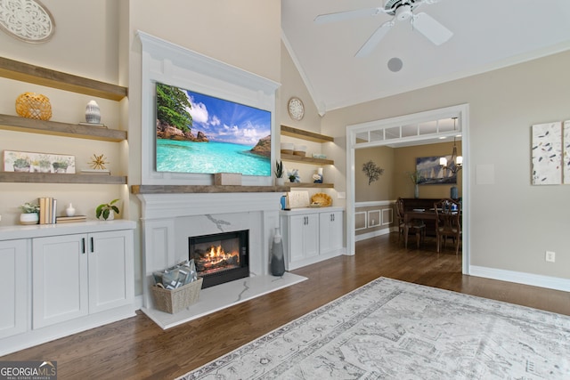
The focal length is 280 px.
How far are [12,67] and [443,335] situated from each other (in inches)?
169

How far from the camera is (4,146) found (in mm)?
2523

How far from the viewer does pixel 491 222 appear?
393cm

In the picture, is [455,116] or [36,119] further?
[455,116]

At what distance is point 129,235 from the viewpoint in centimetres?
275

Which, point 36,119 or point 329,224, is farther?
point 329,224

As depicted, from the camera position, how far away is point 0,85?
2514 millimetres

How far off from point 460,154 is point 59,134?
853 cm

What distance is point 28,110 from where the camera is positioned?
2.49 metres

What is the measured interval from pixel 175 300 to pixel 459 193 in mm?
7732

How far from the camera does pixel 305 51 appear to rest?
5.05m

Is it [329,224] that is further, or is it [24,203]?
[329,224]

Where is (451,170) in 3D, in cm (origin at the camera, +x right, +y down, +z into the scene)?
(458, -54, 771)

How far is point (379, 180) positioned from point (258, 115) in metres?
5.25

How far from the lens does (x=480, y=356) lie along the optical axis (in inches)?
81.4

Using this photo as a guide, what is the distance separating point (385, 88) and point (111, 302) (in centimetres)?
497

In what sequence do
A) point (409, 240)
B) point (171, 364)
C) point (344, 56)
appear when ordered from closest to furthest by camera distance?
point (171, 364)
point (344, 56)
point (409, 240)

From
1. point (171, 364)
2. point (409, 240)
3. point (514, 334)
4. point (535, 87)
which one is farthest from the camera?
point (409, 240)

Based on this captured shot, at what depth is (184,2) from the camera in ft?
10.7

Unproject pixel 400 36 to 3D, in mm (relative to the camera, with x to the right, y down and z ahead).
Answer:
(1717, -2293, 4160)

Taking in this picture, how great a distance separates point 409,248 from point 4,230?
6203 millimetres

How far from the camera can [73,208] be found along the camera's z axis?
2791 millimetres

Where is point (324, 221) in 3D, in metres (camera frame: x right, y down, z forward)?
(0.71, 0.56, 5.02)
